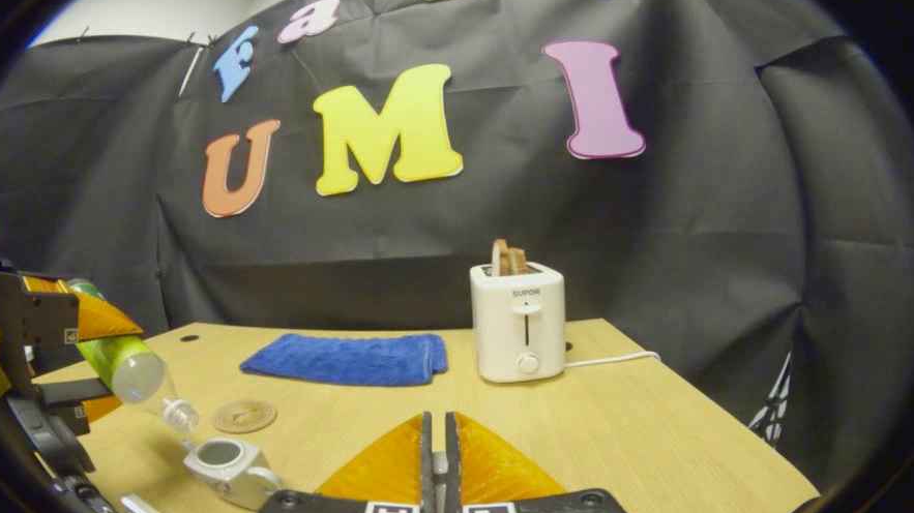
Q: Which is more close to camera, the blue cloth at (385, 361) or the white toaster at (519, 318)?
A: the white toaster
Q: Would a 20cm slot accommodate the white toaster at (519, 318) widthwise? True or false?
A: true
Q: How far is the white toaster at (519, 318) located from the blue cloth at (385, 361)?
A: approximately 240mm
